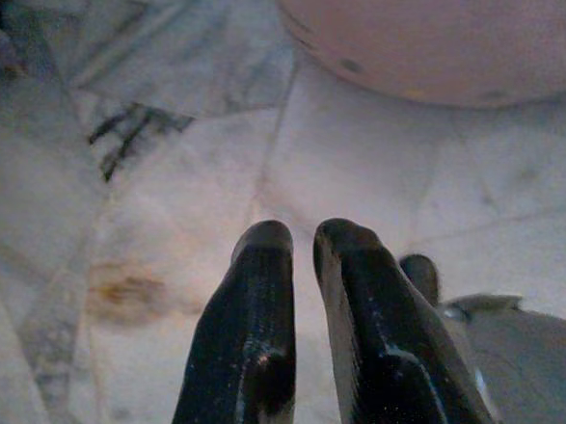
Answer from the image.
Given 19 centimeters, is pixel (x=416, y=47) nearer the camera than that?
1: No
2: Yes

1

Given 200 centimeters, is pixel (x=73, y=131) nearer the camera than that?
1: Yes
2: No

1

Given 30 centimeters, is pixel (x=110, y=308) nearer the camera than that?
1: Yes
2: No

2

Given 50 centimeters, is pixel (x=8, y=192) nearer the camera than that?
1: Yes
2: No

2

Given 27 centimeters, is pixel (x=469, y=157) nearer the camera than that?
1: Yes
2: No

2

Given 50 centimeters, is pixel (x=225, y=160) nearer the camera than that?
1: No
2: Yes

1

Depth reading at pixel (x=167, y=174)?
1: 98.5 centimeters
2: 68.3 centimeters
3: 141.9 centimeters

2

